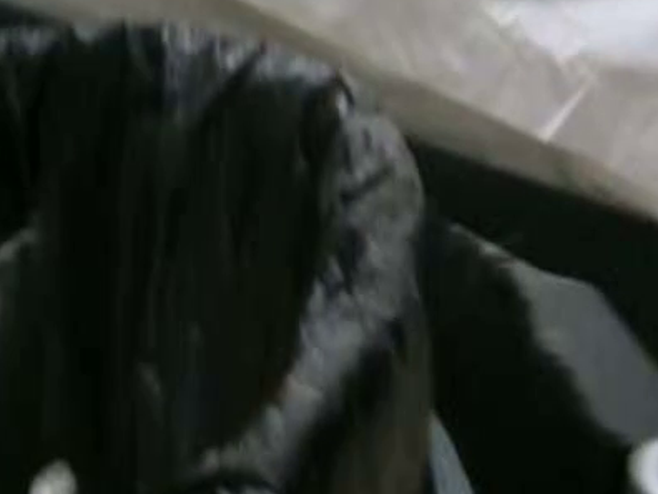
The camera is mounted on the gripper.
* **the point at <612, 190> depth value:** 0.624 m
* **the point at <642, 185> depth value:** 0.607 m
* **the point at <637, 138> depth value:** 0.598 m
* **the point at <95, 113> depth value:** 0.267 m
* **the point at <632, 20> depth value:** 0.586 m
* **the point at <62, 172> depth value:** 0.276 m
